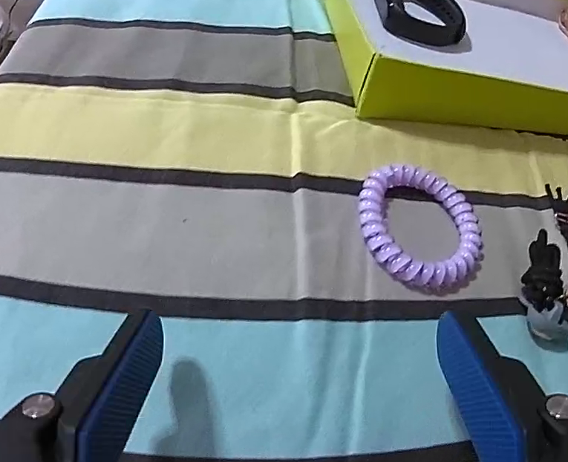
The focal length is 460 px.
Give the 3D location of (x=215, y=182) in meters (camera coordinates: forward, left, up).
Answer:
(0.171, 0.026, 0.018)

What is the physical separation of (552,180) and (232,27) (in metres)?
0.186

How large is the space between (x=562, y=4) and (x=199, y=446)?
39.9 centimetres

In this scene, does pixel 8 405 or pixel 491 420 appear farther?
pixel 8 405

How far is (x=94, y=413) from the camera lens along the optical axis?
7.7cm

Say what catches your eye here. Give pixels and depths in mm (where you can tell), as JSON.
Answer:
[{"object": "black band", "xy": [420, 18]}, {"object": "purple spiral tie", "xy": [420, 228]}, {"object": "green tray", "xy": [528, 109], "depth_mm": 199}, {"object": "striped table", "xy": [157, 202], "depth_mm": 163}]

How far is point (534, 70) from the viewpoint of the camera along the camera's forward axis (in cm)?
25.1

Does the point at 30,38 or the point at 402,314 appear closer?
the point at 402,314

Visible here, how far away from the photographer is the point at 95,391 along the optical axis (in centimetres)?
8.2

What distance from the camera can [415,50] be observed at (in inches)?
9.25

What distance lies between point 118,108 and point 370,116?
0.371 ft

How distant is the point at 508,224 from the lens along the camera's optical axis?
18.1 centimetres

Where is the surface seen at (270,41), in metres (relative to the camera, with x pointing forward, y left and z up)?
(0.224, 0.007, 0.098)

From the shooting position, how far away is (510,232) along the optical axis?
179 mm

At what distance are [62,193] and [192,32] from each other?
0.379 feet

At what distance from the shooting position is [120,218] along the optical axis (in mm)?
157

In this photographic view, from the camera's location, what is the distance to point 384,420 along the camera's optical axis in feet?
0.429

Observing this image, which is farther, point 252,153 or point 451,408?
point 252,153
